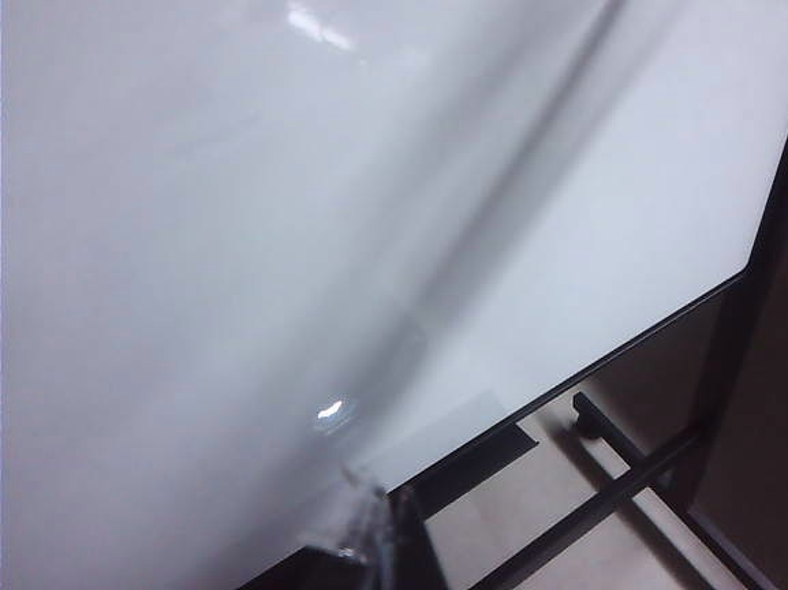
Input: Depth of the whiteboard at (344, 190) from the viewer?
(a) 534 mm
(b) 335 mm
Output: (b) 335 mm
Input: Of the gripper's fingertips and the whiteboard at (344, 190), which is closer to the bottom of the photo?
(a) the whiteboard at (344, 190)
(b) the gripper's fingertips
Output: (b) the gripper's fingertips
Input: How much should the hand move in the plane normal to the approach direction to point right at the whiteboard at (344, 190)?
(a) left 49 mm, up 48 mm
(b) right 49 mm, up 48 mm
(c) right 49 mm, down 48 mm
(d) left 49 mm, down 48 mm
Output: (d) left 49 mm, down 48 mm
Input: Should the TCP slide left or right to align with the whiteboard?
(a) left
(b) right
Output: (a) left
